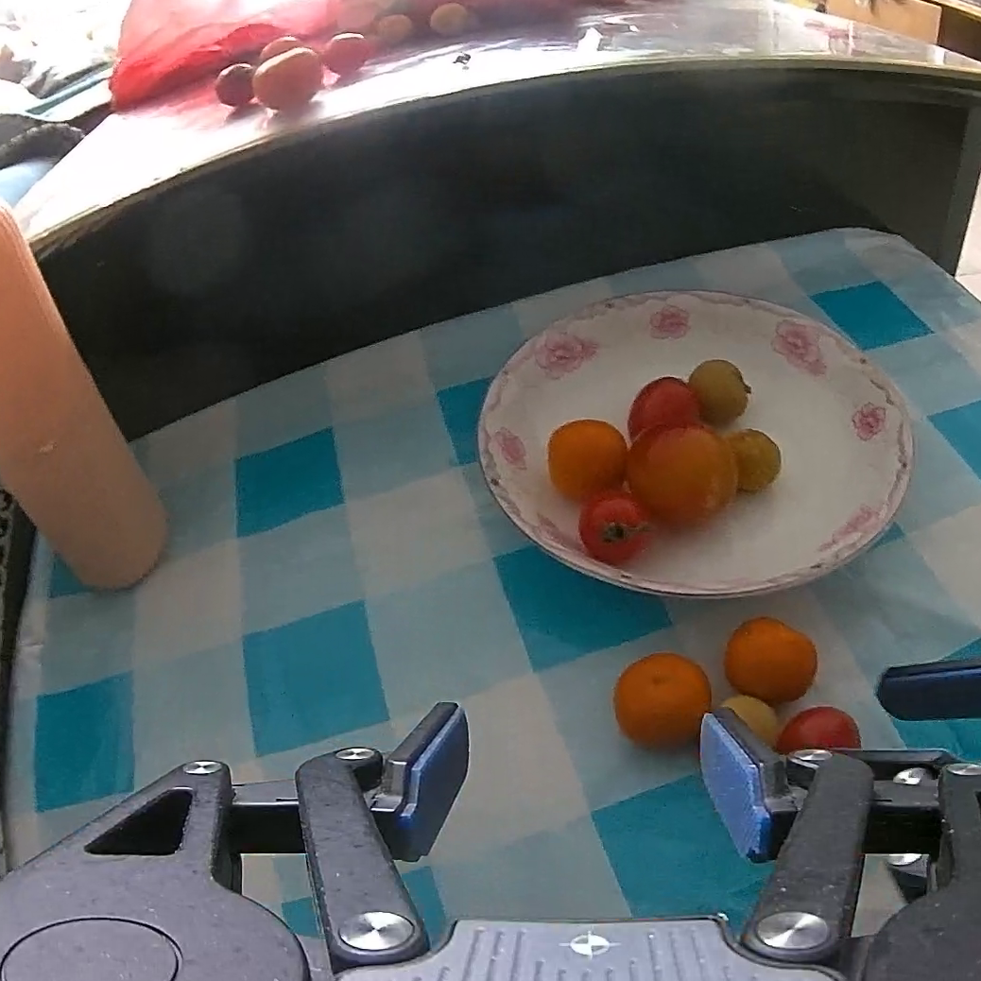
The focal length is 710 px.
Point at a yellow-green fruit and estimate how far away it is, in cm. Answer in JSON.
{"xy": [756, 456], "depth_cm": 28.2}
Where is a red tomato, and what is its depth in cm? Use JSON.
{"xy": [614, 524], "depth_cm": 24.9}
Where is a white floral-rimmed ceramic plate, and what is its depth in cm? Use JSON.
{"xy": [839, 425], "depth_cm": 30.7}
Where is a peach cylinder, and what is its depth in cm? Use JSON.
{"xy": [5, 379], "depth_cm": 18.8}
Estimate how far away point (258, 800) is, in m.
0.089
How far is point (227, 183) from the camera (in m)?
0.261
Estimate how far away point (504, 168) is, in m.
0.315
